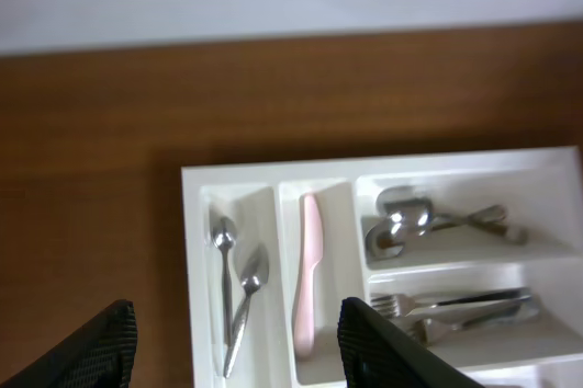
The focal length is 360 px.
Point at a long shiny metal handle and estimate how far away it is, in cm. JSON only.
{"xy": [243, 311], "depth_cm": 39.1}
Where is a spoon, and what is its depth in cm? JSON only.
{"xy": [255, 273], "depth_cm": 38.2}
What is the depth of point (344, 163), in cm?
37.8
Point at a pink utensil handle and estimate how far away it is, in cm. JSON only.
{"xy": [303, 332], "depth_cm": 38.6}
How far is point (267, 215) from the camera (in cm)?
38.2
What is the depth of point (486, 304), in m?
0.408
